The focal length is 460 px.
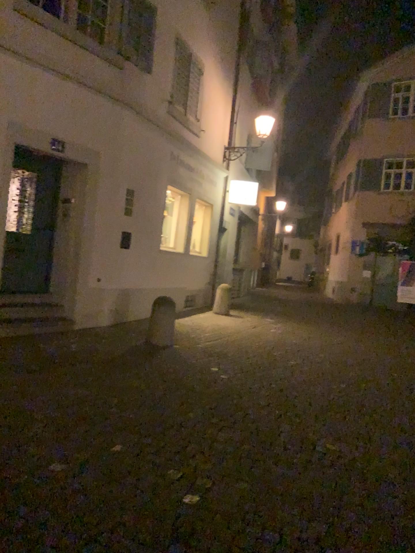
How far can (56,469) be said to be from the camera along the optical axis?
9.36 ft

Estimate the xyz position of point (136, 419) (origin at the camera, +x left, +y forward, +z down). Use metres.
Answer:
(0.58, 3.81, 1.22)

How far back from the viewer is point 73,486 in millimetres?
2707

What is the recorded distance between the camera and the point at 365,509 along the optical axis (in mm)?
2922

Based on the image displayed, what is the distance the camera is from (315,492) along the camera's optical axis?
305 centimetres

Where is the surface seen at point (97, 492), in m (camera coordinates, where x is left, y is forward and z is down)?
(0.63, 2.68, 1.28)

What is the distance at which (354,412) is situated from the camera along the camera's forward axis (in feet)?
15.6

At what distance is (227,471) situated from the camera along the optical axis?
3168mm

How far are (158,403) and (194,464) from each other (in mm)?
1093

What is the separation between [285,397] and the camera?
494cm

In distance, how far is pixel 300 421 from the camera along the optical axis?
4.33m

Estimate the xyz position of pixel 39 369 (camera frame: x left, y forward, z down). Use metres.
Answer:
(1.69, 4.66, 1.00)

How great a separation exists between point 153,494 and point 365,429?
238 centimetres

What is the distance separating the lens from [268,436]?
3.88 metres
